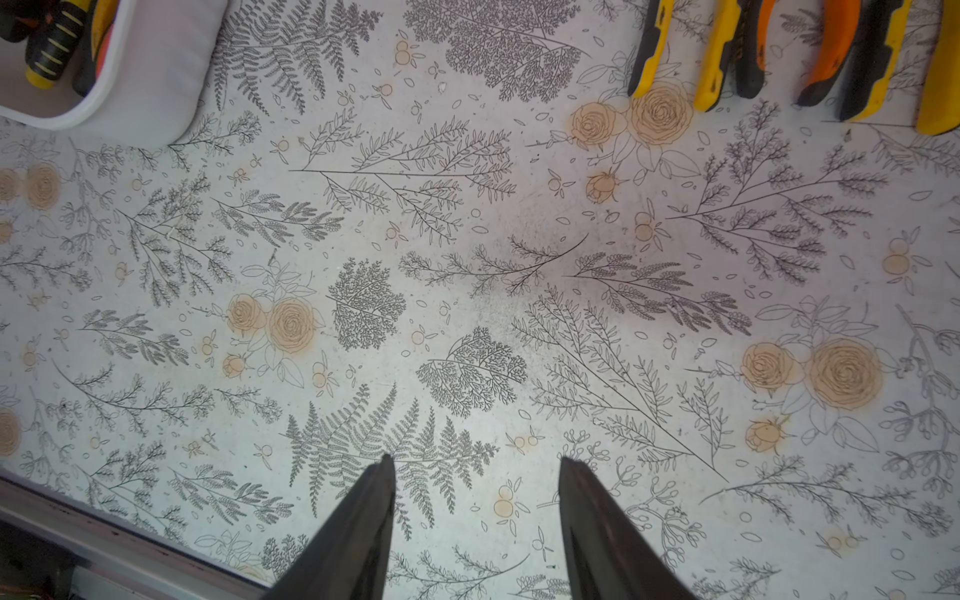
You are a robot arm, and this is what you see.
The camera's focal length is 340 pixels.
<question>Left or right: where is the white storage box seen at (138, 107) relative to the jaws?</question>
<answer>left</answer>
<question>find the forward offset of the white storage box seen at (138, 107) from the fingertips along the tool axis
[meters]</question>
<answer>0.186</answer>
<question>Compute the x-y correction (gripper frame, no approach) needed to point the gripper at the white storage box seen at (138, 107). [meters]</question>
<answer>0.224 to the left, 0.091 up</answer>
